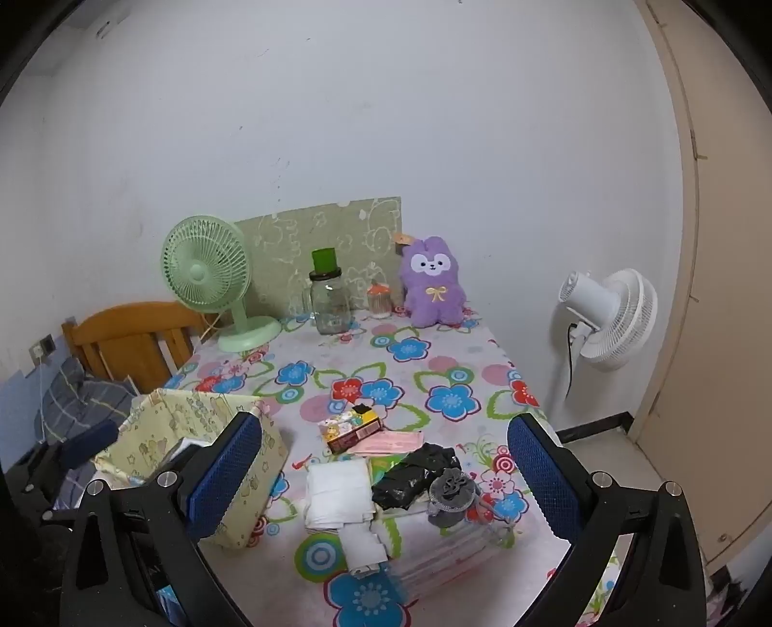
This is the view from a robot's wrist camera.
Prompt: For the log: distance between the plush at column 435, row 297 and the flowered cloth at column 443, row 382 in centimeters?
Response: 22.5 cm

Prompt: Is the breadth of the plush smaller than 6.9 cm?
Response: no

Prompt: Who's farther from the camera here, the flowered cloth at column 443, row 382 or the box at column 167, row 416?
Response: the flowered cloth

